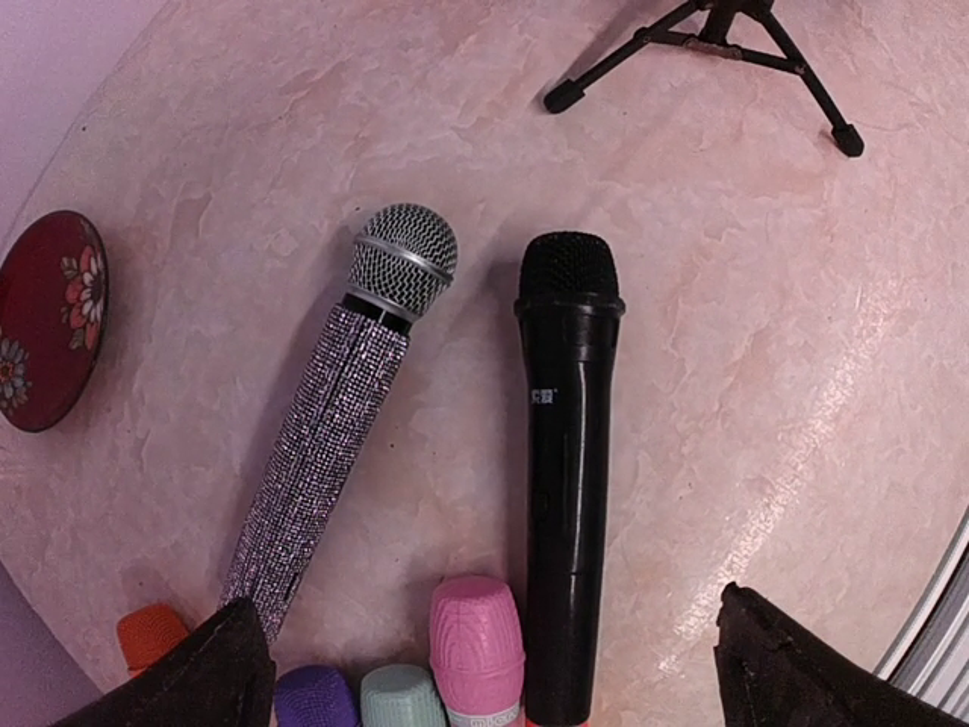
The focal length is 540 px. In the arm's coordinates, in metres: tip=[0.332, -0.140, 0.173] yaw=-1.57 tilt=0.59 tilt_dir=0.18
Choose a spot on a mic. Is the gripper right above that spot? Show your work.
Mic: at (570, 306)
Where the gripper would land: (528, 518)
Error right in the picture ≈ 0.020 m
Error up in the picture ≈ 0.088 m
Picture right, in the arm's axes = (cos(yaw), sin(yaw)) = (cos(-1.57), sin(-1.57)) = (0.001, -1.000)
Picture up, in the arm's axes = (-sin(yaw), cos(yaw)) = (1.000, 0.001)
Move = error right × picture right + error up × picture up = 0.020 × (0.001, -1.000) + 0.088 × (1.000, 0.001) = (0.088, -0.020) m
New position = tip + move = (0.332, -0.140) + (0.088, -0.020) = (0.420, -0.160) m
Distance to move = √(0.088² + (-0.020)²) = 0.090 m
Lined up (within 0.02 m)? 0.090 ≥ 0.02, so no
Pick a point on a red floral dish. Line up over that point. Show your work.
Red floral dish: at (55, 268)
Where the gripper would land: (528, 518)
Error right in the picture ≈ -0.335 m
Error up in the picture ≈ 0.153 m
Picture right, in the arm's axes = (cos(yaw), sin(yaw)) = (cos(-1.57), sin(-1.57)) = (0.001, -1.000)
Picture up, in the arm's axes = (-sin(yaw), cos(yaw)) = (1.000, 0.001)
Move = error right × picture right + error up × picture up = -0.335 × (0.001, -1.000) + 0.153 × (1.000, 0.001) = (0.153, 0.335) m
New position = tip + move = (0.332, -0.140) + (0.153, 0.335) = (0.485, 0.195) m
Distance to move = √(0.153² + 0.335²) = 0.368 m
Lined up before moving (within 0.02 m)? 0.368 ≥ 0.02, so no
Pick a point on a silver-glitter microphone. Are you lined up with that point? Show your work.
Silver-glitter microphone: at (405, 258)
Where the gripper would land: (528, 518)
Error right in the picture ≈ -0.049 m
Error up in the picture ≈ 0.113 m
Picture right, in the arm's axes = (cos(yaw), sin(yaw)) = (cos(-1.57), sin(-1.57)) = (0.001, -1.000)
Picture up, in the arm's axes = (-sin(yaw), cos(yaw)) = (1.000, 0.001)
Move = error right × picture right + error up × picture up = -0.049 × (0.001, -1.000) + 0.113 × (1.000, 0.001) = (0.113, 0.049) m
New position = tip + move = (0.332, -0.140) + (0.113, 0.049) = (0.445, -0.091) m
Distance to move = √(0.113² + 0.049²) = 0.123 m
Lined up (within 0.02 m)? 0.123 ≥ 0.02, so no
